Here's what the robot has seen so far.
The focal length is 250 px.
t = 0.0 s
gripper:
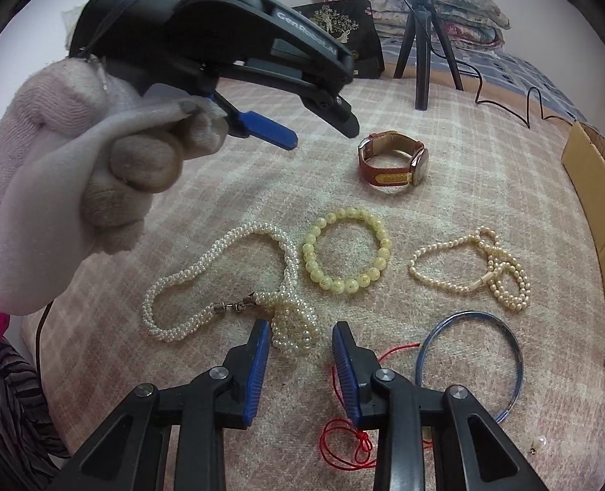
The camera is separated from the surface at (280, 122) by 282 mm.
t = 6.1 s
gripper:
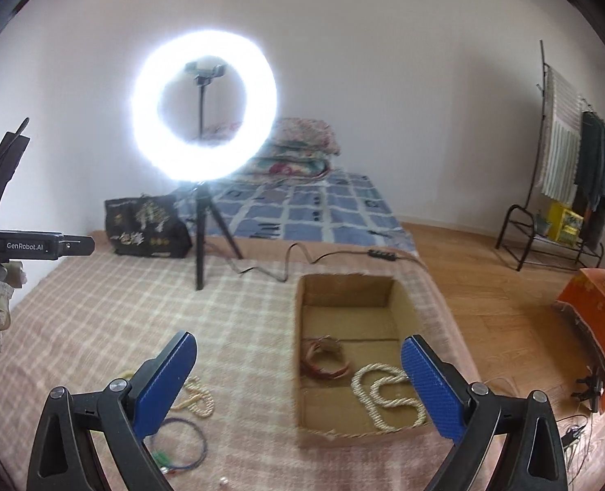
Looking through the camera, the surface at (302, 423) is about 232 mm away.
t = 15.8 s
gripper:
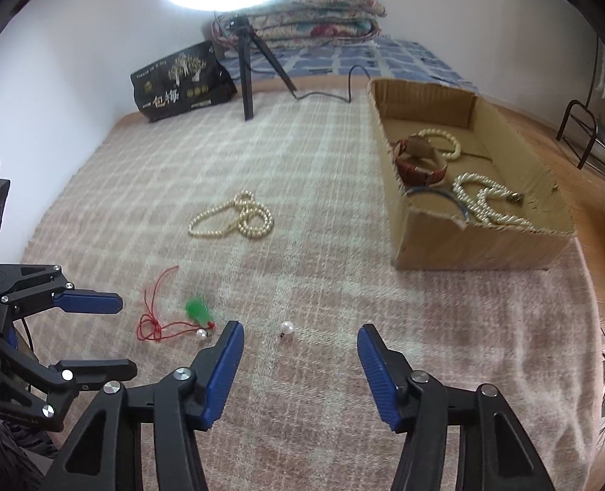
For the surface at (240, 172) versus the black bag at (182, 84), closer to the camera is the surface at (240, 172).
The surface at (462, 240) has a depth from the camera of 134 mm.
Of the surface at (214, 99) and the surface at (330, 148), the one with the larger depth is the surface at (214, 99).
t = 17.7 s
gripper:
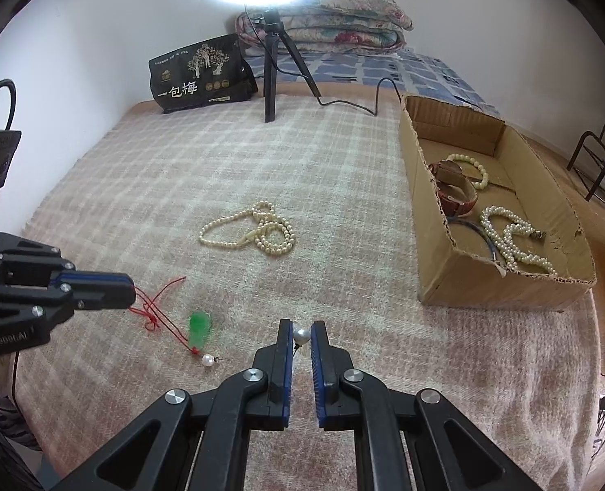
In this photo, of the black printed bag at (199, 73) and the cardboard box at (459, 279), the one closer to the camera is the cardboard box.
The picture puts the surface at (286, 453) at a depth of 110 mm.
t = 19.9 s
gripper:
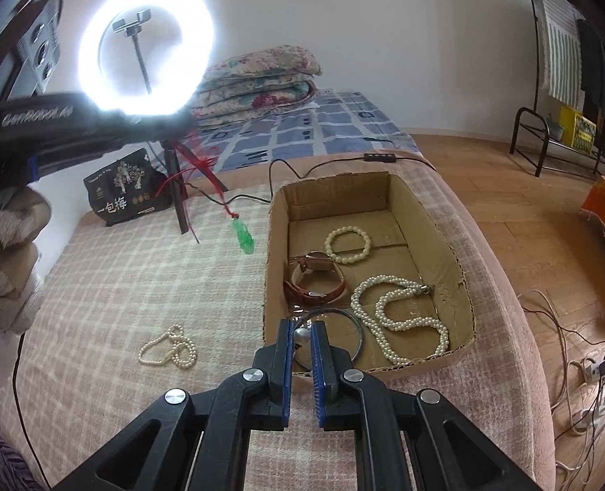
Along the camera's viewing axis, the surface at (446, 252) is 218 mm out.
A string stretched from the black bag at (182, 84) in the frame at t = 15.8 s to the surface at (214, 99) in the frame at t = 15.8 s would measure 88 mm.
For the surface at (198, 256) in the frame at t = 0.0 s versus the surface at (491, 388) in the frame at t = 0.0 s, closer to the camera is the surface at (491, 388) in the frame at t = 0.0 s.
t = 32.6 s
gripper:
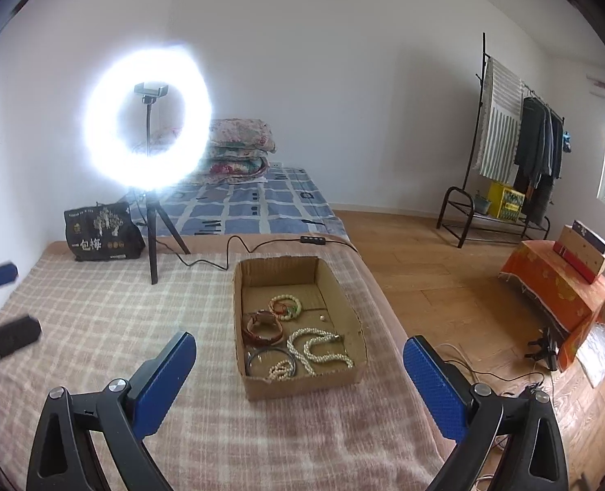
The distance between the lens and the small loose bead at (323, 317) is 428 mm.
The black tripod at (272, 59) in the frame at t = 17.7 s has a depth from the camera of 317 mm.
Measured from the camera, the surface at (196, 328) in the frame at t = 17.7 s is 164 mm away.
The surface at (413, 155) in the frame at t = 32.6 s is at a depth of 1747 mm.
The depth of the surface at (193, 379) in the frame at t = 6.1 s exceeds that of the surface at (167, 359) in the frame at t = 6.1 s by 197 mm.
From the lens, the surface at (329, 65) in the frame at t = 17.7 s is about 672 mm away.
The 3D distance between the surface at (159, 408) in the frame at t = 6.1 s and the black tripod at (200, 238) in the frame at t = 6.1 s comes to 423 mm.
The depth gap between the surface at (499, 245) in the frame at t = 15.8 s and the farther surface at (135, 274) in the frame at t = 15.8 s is 82 mm.
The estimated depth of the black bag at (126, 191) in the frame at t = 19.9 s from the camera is 468 mm.
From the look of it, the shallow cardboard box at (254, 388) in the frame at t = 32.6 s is 266 mm from the camera.
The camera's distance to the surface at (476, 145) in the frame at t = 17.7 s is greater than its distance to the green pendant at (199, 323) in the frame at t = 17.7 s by 108 mm.
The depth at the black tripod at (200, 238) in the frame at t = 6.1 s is 455 mm.
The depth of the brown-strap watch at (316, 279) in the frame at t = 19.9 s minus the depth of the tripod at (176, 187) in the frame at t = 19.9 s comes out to -119 mm.
